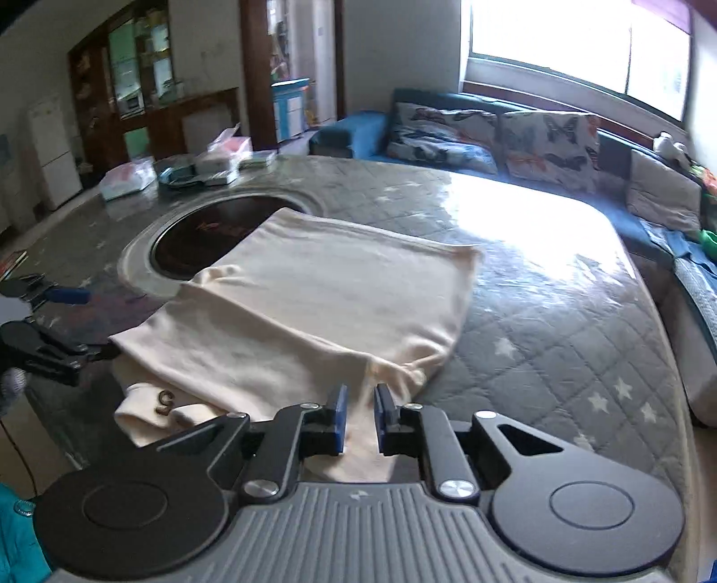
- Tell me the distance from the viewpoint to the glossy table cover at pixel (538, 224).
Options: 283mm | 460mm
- 460mm
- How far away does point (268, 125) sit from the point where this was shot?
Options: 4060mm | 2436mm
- 2436mm
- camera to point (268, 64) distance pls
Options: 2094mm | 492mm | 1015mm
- 2094mm
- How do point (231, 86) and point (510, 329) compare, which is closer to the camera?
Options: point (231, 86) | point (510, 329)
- point (510, 329)
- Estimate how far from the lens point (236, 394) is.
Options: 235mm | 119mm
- 235mm
